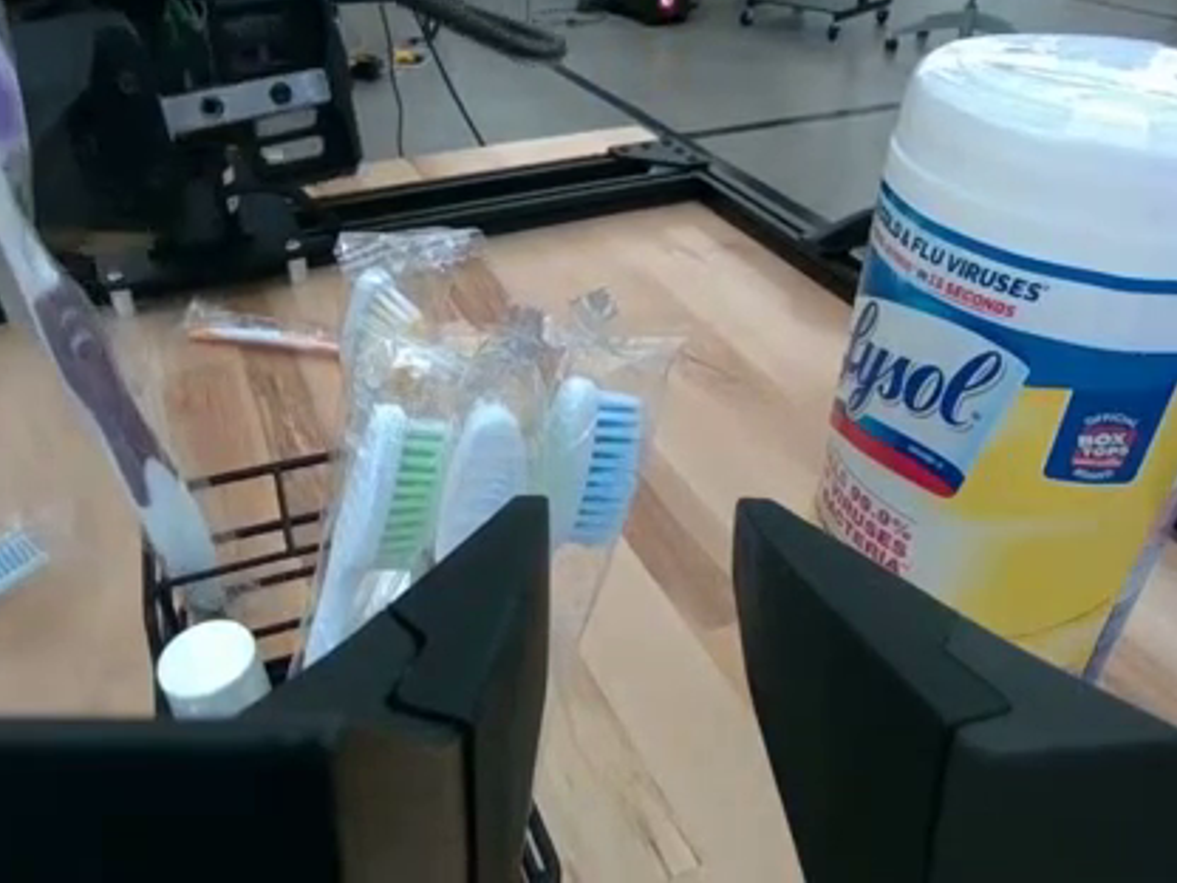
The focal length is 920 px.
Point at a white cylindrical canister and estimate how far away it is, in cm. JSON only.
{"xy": [1116, 171], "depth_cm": 20.5}
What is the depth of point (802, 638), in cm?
8.1
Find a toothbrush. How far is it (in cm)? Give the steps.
Position in the image: (589, 431)
Endpoints: (583, 544), (595, 386)
Size in pixels = √((595 − 583)² + (544 − 386)²) = 158 px
Real size ≈ 2.8 cm
Distance from the camera = focal length × real size ÷ size in pixels = 920 × 2.8 ÷ 158 = 16.3 cm
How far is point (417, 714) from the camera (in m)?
0.060
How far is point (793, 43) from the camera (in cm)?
458.9
